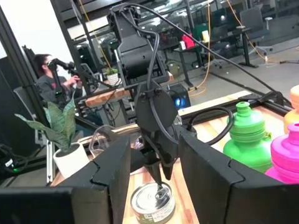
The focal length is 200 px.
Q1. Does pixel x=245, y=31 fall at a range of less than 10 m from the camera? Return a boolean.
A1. True

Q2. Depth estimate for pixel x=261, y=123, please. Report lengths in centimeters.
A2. Around 26.4 cm.

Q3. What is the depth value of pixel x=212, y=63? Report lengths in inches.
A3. 181.3 in from the camera.

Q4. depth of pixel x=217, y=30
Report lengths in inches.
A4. Around 156.0 in.

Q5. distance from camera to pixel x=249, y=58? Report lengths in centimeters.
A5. Looks like 407.0 cm.

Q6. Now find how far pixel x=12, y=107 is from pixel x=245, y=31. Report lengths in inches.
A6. About 166.3 in, straight-line.

